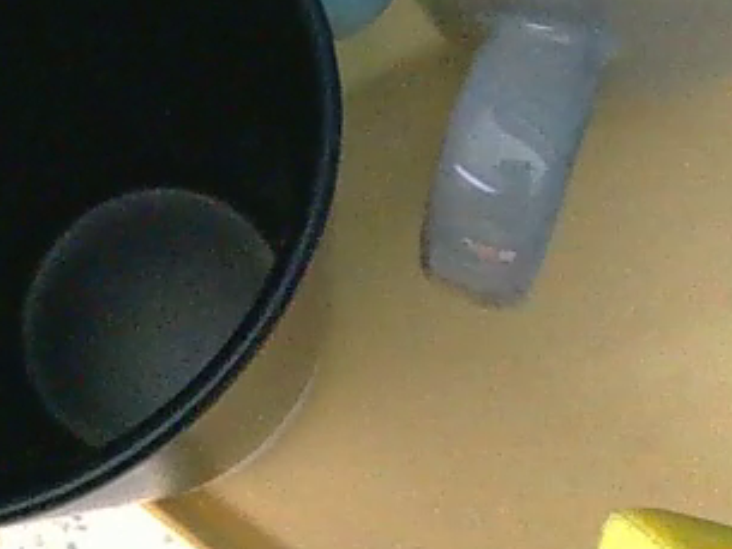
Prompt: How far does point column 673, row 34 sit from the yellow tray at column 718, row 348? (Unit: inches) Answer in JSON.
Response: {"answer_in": 3}

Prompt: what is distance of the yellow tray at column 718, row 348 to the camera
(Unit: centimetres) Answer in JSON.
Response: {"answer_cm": 19}

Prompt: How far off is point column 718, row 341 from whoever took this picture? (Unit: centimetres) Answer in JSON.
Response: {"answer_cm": 19}

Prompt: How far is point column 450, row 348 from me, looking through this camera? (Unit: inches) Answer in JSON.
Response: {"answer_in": 8}

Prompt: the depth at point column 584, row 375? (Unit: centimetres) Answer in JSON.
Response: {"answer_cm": 19}

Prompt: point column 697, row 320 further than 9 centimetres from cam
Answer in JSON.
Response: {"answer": true}

